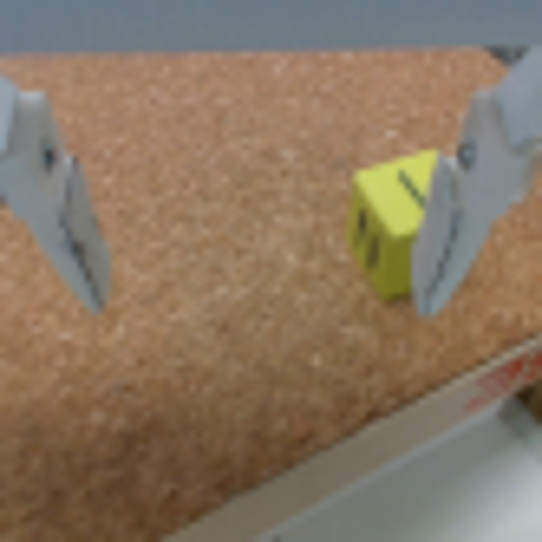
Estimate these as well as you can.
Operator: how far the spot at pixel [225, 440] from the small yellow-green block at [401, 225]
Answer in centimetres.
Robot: ~9.0 centimetres
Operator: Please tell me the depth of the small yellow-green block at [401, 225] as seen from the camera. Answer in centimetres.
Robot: I'd estimate 22.6 centimetres.
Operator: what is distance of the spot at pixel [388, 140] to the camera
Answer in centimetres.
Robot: It's roughly 30.2 centimetres from the lens.
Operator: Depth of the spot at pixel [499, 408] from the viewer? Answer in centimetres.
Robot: It's about 34.0 centimetres away.
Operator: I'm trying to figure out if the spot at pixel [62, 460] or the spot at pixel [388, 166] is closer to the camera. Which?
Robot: It's the spot at pixel [62, 460].
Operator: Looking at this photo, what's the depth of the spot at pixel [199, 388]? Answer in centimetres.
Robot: It's about 22.7 centimetres away.
